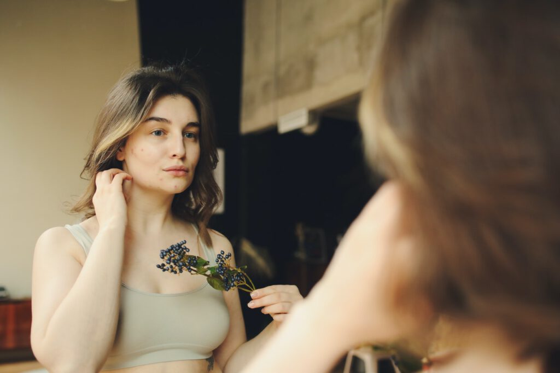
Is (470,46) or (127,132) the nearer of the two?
(470,46)

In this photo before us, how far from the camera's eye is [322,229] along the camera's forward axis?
2.87 metres

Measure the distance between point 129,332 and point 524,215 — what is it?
3.23ft

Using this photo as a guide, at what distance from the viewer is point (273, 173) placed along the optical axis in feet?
9.63

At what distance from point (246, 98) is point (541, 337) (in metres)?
2.45

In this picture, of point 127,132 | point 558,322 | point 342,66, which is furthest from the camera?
point 342,66

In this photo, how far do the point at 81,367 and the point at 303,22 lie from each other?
233 centimetres

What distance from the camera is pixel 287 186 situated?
299cm

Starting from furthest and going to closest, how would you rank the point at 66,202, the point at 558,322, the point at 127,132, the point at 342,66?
the point at 342,66 > the point at 66,202 > the point at 127,132 > the point at 558,322

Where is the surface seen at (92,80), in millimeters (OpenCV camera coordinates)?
(-687, -388, 1658)

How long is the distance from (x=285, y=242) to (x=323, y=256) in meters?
0.34

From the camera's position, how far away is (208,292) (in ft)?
4.20

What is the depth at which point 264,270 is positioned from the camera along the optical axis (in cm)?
290

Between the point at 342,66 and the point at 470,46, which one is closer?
the point at 470,46

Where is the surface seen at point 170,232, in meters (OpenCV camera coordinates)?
(-0.33, 0.14, 1.37)

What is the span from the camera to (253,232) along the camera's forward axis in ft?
9.39

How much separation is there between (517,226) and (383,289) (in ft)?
0.41

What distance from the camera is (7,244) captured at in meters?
1.60

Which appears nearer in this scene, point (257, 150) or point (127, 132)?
point (127, 132)

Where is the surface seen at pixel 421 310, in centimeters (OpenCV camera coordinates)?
(13, 12, 43)

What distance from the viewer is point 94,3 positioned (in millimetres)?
1779

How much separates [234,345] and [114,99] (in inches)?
30.8

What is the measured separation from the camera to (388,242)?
1.39 feet
